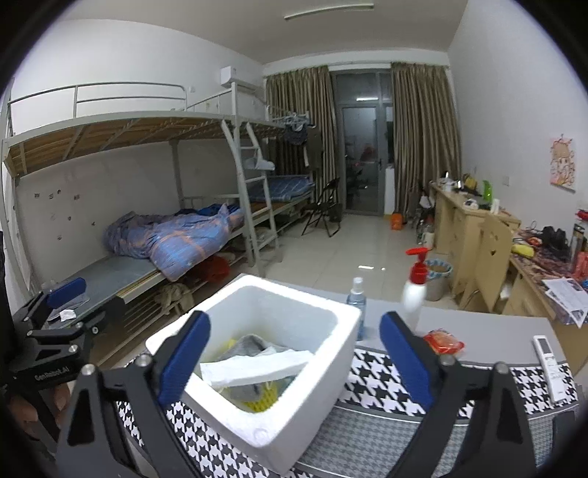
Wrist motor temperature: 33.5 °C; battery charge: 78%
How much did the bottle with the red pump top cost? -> Can't tell from the photo
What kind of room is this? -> A dorm room with bunk beds
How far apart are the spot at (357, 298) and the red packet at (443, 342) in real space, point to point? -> 0.19 m
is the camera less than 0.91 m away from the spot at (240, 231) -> no
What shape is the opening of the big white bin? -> The bin's opening is roughly rectangular with rounded corners.
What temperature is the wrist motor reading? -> The wrist motor is reading 33.5 °C.
